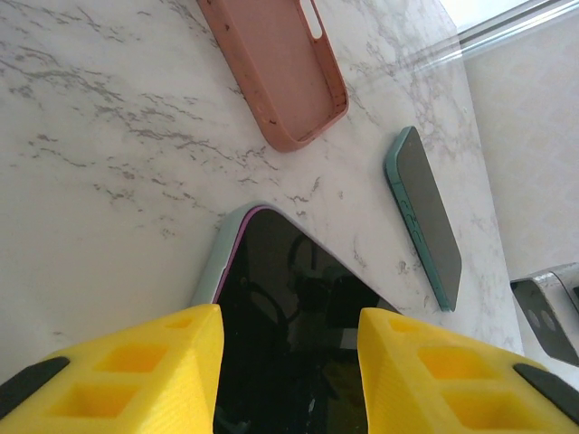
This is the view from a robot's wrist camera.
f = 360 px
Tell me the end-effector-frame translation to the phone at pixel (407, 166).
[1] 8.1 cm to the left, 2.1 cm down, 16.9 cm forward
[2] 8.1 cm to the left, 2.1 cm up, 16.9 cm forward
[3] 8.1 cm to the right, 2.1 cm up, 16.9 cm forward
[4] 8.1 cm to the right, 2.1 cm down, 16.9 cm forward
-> [4]
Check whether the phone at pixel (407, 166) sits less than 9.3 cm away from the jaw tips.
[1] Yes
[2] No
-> [2]
